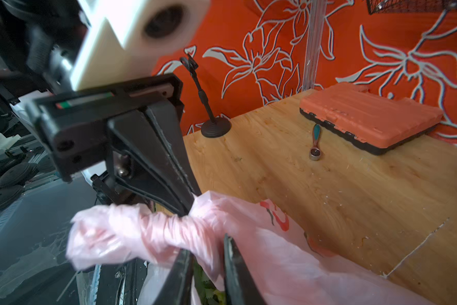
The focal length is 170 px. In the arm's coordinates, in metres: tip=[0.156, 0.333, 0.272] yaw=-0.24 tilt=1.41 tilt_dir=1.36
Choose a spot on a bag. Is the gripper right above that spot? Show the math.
Bag: at (149, 233)
Where the gripper would land: (210, 248)
Gap right in the image ≈ -0.035 m
Gap up in the image ≈ 0.007 m
Image right, in the arm's axes = (cos(yaw), sin(yaw)) = (cos(-0.24), sin(-0.24)) = (0.971, -0.238)
Image up, in the arm's axes = (-sin(yaw), cos(yaw)) = (0.238, 0.971)
Move = gap right · image right + gap up · image up = -0.035 · (0.971, -0.238) + 0.007 · (0.238, 0.971) = (-0.032, 0.015) m
Target = tip + move = (0.156, 0.333) + (-0.032, 0.015) = (0.124, 0.348) m
Distance to move = √((-0.032)² + 0.015²) = 0.035 m
Lined up (within 0.02 m)? 0.035 ≥ 0.02, so no
